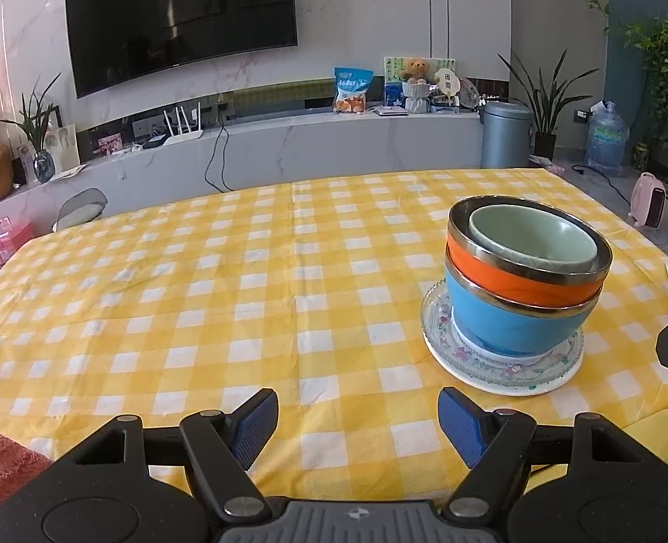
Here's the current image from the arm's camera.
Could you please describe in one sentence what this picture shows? A gripper's dark fingers reach over a table with a checked cloth and some stacked dishes, with a wall-mounted screen, a long ledge and potted plants in the background.
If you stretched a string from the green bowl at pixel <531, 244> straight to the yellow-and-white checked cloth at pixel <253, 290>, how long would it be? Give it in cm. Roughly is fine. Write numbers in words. twenty-eight centimetres
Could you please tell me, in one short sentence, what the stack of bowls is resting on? The stack of bowls is resting on a plate with a floral pattern.
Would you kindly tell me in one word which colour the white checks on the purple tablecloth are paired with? Yellow
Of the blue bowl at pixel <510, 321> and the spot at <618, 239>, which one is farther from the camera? the spot at <618, 239>
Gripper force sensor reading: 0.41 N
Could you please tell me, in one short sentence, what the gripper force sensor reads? The gripper force sensor reads 0.41 N.
